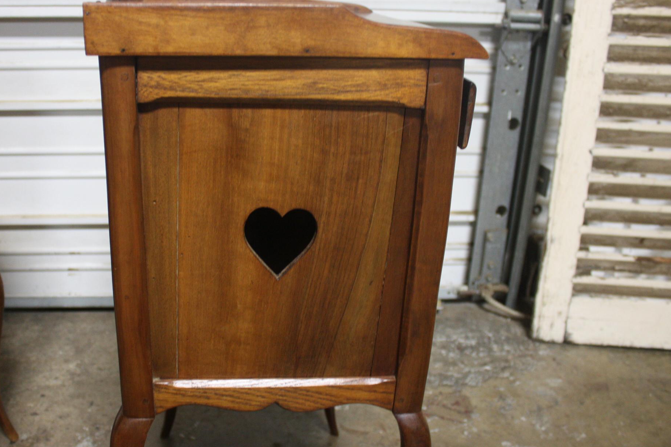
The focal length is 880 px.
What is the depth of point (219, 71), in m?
0.77
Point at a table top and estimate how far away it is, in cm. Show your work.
Position in the image: (255, 25)
Endpoints: (83, 15), (483, 48)
Apparent size = sqrt((483 - 83)**2 + (48 - 15)**2) = 401 px
True size ~ 34.2 cm
Distance = focal length * true size / apparent size = 880 * 34.2 / 401 = 75.1 cm
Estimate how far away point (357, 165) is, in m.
0.81
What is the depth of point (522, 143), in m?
1.58
